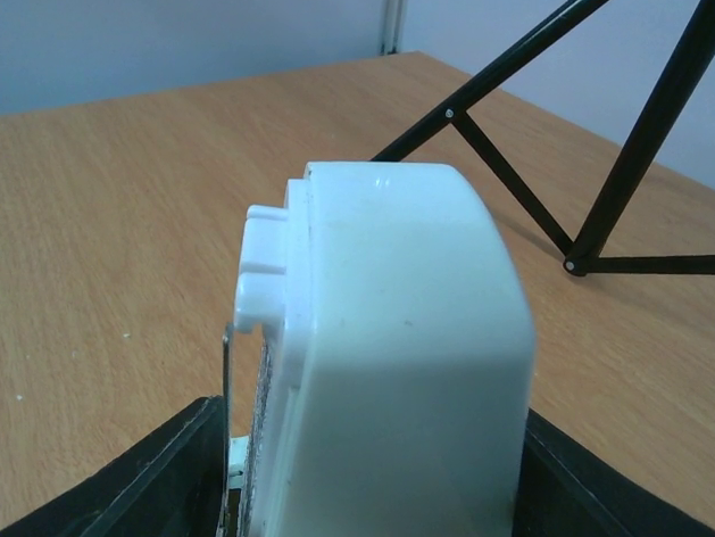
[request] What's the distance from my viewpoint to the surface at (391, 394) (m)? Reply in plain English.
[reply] The surface at (391, 394) is at a depth of 0.059 m.
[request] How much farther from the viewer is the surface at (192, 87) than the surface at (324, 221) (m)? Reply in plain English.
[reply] Subtracting the depth of the surface at (324, 221) from that of the surface at (192, 87) gives 0.496 m.
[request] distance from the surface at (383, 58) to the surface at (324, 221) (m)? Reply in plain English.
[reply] As the crow flies, the surface at (383, 58) to the surface at (324, 221) is 0.719 m.
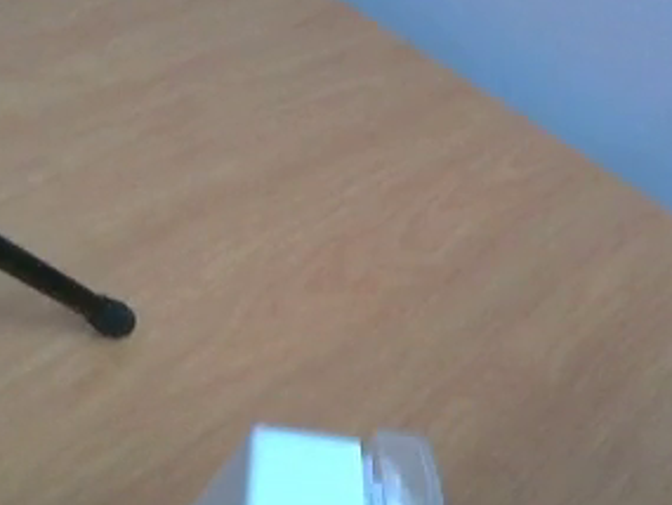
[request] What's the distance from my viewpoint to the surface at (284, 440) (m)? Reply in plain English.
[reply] The surface at (284, 440) is at a depth of 0.191 m.
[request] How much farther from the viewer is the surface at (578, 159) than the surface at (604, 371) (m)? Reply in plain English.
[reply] Subtracting the depth of the surface at (604, 371) from that of the surface at (578, 159) gives 0.172 m.
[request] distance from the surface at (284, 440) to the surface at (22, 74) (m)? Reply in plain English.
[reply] As the crow flies, the surface at (284, 440) to the surface at (22, 74) is 0.486 m.
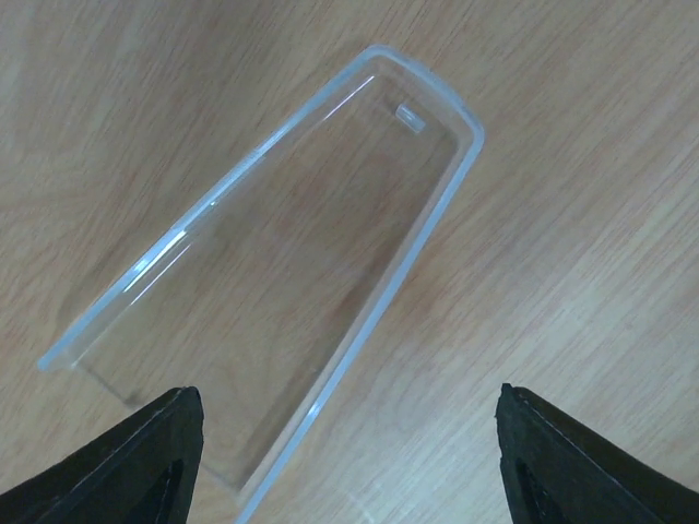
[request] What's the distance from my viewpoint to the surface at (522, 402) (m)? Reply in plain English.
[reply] The surface at (522, 402) is at a depth of 0.082 m.
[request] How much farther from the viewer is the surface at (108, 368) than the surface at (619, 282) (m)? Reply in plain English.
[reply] Subtracting the depth of the surface at (619, 282) from that of the surface at (108, 368) gives 0.024 m.
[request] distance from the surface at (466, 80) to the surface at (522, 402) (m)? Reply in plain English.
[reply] As the crow flies, the surface at (466, 80) to the surface at (522, 402) is 0.083 m.
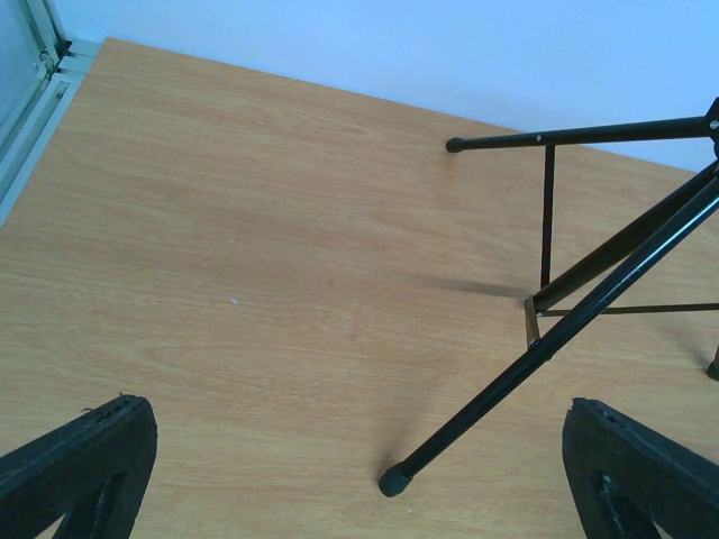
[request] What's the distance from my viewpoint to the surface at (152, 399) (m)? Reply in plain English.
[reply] The surface at (152, 399) is at a depth of 0.331 m.
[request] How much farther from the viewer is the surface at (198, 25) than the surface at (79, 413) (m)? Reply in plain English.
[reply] Subtracting the depth of the surface at (79, 413) from that of the surface at (198, 25) gives 0.172 m.
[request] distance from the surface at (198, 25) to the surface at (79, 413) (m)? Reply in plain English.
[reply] As the crow flies, the surface at (198, 25) to the surface at (79, 413) is 0.414 m.
